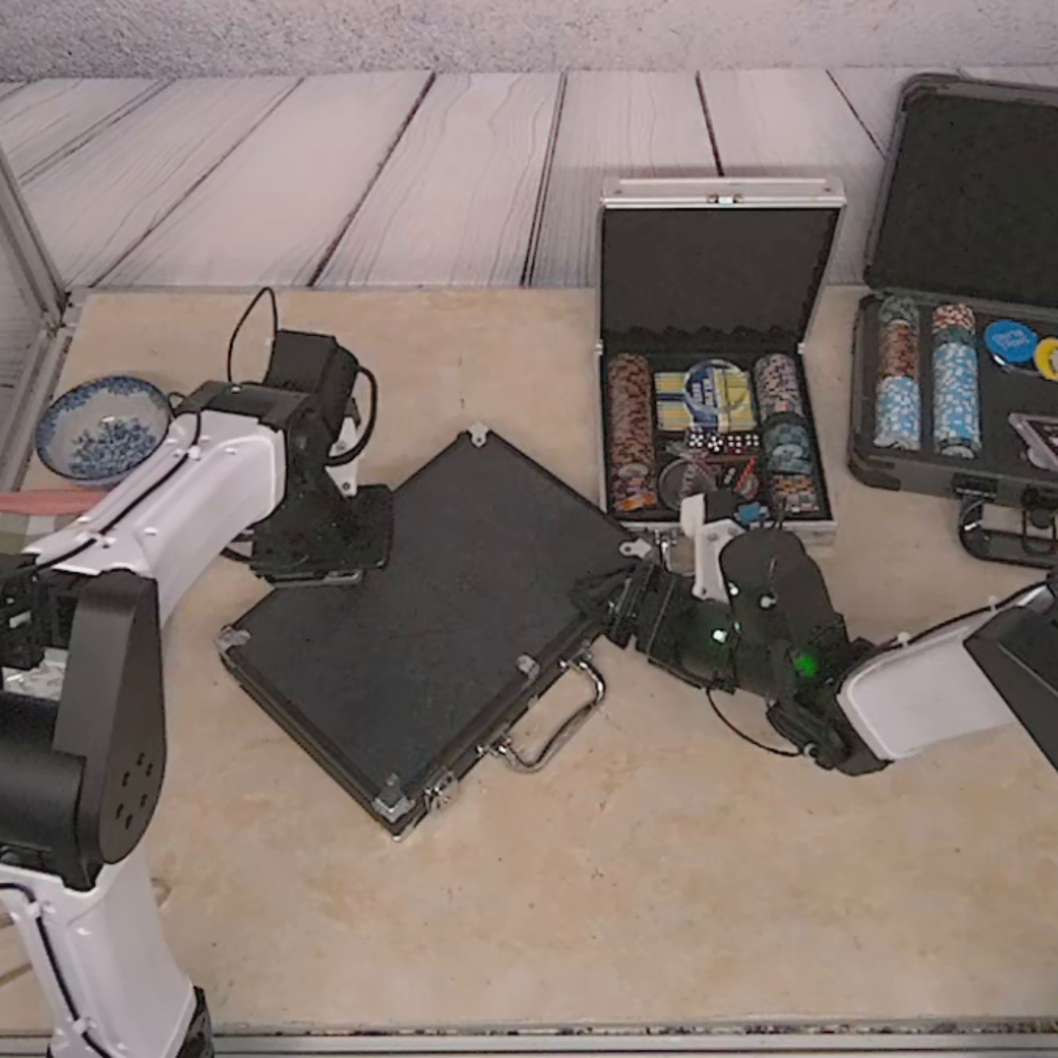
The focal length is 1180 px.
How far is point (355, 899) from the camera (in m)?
0.85
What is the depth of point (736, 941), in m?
0.83
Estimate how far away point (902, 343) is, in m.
1.11
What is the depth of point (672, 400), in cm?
110.5
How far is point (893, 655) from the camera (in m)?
0.70
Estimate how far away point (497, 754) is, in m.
0.89
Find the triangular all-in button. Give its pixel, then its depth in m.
(1052, 443), 1.049 m
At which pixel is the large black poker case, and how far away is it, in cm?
(1050, 318), 112.6 cm
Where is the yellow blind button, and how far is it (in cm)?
(1054, 358), 110.3 cm
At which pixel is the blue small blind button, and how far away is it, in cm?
(1011, 343), 110.9 cm
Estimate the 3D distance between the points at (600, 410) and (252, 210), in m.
0.42
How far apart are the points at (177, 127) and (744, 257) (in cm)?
54.6
